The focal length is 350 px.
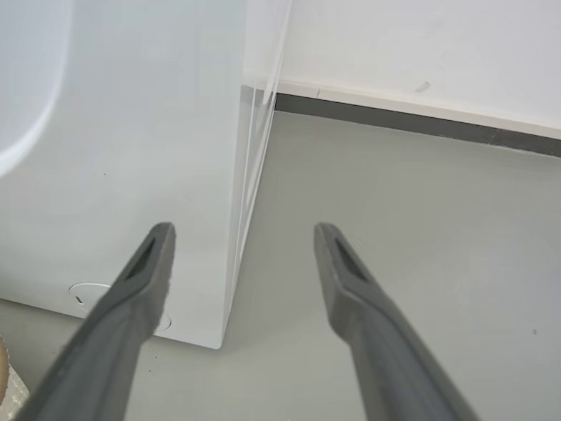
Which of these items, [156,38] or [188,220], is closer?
[156,38]

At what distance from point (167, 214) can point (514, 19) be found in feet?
2.435

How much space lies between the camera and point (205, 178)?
212mm

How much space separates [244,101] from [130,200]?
0.366 ft

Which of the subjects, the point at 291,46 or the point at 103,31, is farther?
the point at 291,46

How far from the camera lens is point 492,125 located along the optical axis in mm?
804

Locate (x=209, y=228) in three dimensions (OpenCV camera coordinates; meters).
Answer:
(-0.051, 0.013, 0.249)

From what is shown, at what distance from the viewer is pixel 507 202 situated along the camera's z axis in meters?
0.720

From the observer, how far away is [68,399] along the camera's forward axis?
0.183ft

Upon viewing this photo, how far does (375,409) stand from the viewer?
0.070 meters

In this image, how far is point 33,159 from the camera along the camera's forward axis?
214mm

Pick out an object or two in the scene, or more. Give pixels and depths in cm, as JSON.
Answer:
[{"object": "dark skirting strip", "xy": [425, 121], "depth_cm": 82.7}, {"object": "washing machine", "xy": [105, 137], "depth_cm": 19.5}]

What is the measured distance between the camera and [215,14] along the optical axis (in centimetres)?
14.3

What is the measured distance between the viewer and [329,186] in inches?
27.21

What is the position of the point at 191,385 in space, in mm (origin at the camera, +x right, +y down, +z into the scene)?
(-107, 210, 408)

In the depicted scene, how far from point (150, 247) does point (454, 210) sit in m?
0.690

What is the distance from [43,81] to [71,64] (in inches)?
1.69

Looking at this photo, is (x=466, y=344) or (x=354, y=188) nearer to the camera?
(x=466, y=344)
